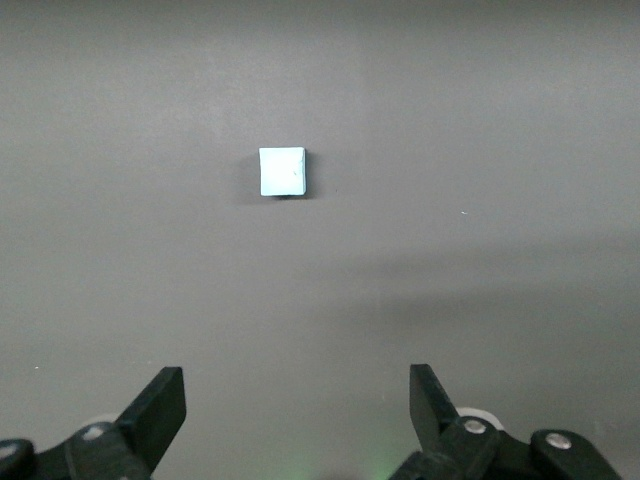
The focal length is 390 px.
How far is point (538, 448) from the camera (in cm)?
9.7
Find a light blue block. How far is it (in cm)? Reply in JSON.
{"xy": [281, 164], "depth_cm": 50.9}
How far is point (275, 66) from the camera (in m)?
0.543
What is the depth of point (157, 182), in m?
0.574
